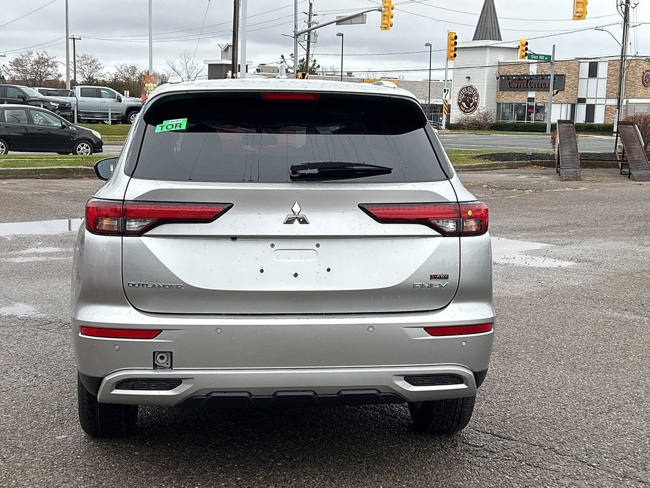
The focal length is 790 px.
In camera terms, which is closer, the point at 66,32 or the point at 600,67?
the point at 66,32

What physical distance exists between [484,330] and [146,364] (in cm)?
146

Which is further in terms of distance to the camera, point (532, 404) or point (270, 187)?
point (532, 404)

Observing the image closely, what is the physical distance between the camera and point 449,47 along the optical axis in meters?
41.1

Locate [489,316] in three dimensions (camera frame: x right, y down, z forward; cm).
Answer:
(73, 32, 348)

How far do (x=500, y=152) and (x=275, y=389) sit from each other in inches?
1084

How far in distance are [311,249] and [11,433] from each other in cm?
197

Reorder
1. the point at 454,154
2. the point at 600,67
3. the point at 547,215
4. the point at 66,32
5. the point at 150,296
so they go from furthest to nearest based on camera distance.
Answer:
1. the point at 600,67
2. the point at 66,32
3. the point at 454,154
4. the point at 547,215
5. the point at 150,296

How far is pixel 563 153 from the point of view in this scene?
2086 cm

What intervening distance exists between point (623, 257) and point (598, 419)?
18.9ft

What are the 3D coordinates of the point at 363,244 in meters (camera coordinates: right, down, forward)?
(0.16, 0.00, 3.34)

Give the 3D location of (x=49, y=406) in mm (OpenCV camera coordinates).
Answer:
(-1556, 919, 4441)

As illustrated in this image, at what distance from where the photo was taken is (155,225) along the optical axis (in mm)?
3254

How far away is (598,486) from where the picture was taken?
3549 millimetres

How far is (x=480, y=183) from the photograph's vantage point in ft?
61.1

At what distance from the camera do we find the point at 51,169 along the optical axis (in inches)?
734

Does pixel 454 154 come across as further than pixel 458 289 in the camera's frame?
Yes

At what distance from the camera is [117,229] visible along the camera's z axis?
129 inches

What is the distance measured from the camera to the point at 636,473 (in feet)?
12.1

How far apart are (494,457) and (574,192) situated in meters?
14.3

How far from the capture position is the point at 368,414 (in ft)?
14.6

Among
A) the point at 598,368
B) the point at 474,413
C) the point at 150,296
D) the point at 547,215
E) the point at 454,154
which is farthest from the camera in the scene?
the point at 454,154

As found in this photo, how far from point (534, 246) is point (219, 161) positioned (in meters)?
7.61
